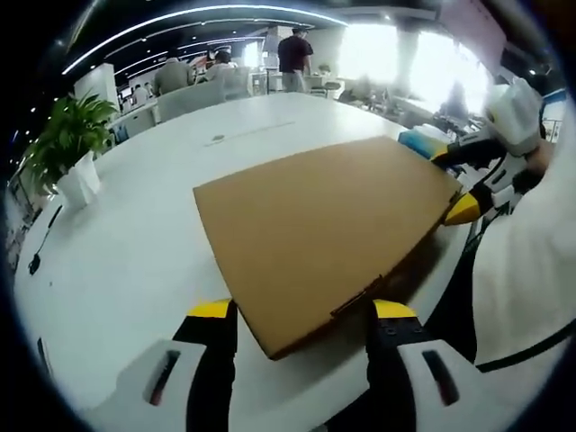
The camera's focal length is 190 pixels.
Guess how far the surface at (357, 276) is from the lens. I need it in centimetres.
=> The depth is 10.6 centimetres.
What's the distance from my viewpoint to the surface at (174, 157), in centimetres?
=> The surface at (174, 157) sits about 41.5 centimetres away.
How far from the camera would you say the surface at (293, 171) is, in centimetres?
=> 17.4 centimetres or so.
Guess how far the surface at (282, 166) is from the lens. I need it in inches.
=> About 7.1 inches from the camera.
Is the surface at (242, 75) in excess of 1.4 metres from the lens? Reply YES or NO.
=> YES
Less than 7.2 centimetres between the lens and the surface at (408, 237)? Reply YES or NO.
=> NO
